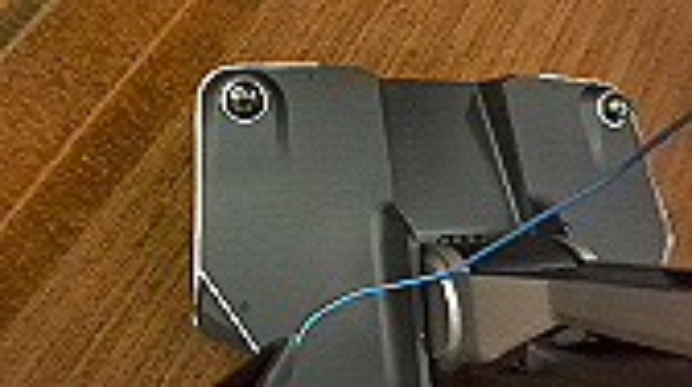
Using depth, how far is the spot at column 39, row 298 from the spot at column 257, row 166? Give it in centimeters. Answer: 49.2 cm.
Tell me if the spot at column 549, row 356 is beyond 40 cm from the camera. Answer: No.
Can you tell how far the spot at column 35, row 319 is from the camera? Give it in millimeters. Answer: 613 mm.
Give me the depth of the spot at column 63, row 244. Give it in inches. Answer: 25.0 in.
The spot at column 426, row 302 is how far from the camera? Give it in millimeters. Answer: 386 mm.
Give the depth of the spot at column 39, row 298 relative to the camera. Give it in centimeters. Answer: 61.8 cm.
